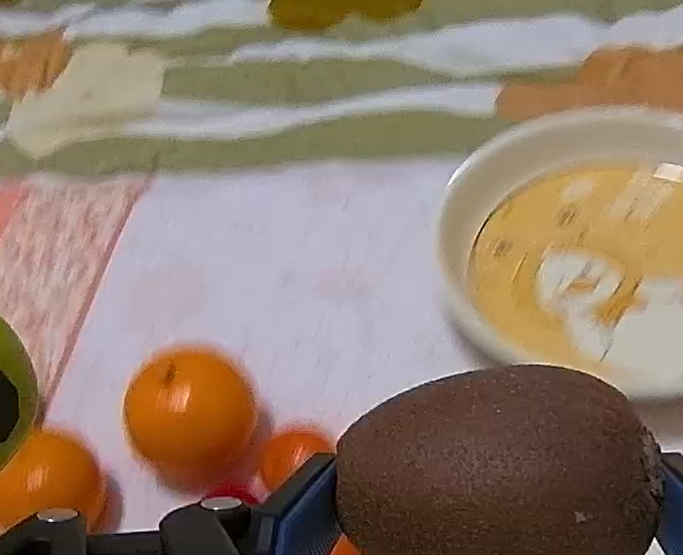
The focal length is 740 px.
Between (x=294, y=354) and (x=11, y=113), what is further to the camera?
(x=11, y=113)

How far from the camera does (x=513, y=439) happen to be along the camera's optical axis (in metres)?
0.116

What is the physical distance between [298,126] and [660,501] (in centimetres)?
76.3

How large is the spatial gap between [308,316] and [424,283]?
62 mm

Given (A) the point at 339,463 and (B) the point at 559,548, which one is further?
(A) the point at 339,463

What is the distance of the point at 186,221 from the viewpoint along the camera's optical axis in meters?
0.467

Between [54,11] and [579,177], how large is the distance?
1.162 metres

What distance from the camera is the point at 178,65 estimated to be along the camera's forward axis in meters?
0.949

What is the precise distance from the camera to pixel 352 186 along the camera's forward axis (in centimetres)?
45.7

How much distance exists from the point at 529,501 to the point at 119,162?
33.86 inches

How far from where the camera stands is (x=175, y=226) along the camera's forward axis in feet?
1.531

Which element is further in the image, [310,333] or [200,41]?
[200,41]

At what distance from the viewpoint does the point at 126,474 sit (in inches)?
13.50

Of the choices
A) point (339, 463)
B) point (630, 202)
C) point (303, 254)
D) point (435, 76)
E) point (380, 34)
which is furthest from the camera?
point (380, 34)

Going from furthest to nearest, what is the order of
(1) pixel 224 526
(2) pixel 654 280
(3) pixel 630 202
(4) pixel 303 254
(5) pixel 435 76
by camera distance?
(5) pixel 435 76 > (4) pixel 303 254 > (3) pixel 630 202 > (2) pixel 654 280 > (1) pixel 224 526

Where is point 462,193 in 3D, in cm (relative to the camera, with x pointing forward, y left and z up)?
(39.0, -6.3, 4.4)

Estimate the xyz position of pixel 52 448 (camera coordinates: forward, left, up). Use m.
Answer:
(0.309, 0.130, -0.073)

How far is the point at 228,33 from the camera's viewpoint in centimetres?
101.5

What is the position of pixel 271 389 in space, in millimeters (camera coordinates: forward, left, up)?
(361, 35, -53)

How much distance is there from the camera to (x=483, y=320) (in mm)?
325

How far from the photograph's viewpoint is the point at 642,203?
0.389 metres

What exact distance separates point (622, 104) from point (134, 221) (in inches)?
21.37

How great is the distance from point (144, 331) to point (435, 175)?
7.66 inches
